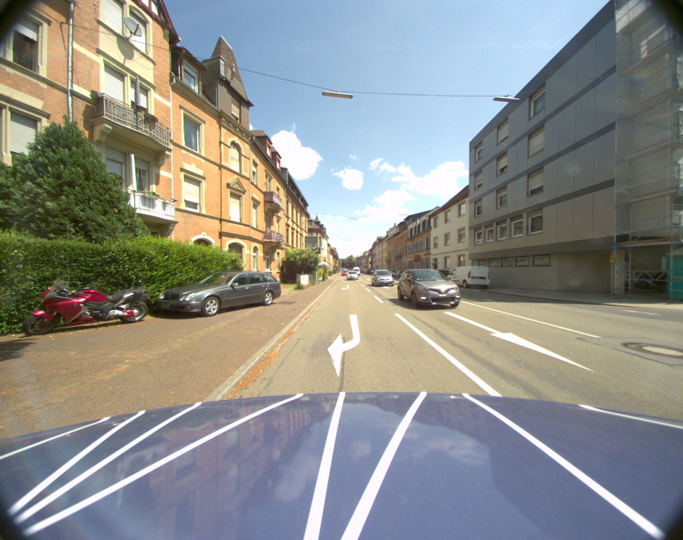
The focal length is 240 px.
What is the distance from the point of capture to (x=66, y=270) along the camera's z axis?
5.89m

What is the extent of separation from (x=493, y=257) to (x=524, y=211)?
184 inches

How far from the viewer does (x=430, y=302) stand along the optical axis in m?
9.39

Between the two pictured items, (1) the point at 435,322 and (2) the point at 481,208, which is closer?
(1) the point at 435,322

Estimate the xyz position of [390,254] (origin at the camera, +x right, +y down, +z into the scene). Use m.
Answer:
(14.52, -5.53, 73.77)

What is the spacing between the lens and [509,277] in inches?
781

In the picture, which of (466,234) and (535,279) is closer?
(535,279)

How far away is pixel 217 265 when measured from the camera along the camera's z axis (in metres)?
10.1

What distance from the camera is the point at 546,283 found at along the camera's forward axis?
1619 centimetres

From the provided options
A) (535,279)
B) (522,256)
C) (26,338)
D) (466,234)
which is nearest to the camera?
(26,338)

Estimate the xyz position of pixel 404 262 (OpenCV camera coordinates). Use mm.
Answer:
(14360, -2388, 55677)

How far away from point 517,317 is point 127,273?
12.2m

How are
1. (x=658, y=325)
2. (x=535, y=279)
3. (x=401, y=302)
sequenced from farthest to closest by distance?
(x=535, y=279) > (x=401, y=302) > (x=658, y=325)

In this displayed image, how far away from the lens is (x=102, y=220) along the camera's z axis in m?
7.50

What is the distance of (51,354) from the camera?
4.50 metres

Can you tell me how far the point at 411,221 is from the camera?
2123 inches

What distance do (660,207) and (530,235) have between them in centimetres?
653

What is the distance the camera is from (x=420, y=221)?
42640 mm

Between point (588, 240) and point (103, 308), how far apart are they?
20555 millimetres

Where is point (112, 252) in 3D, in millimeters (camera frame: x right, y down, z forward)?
(-6483, -558, 6752)

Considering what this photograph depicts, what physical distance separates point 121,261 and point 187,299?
2068mm

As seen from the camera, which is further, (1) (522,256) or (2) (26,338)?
(1) (522,256)

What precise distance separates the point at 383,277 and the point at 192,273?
1649 cm
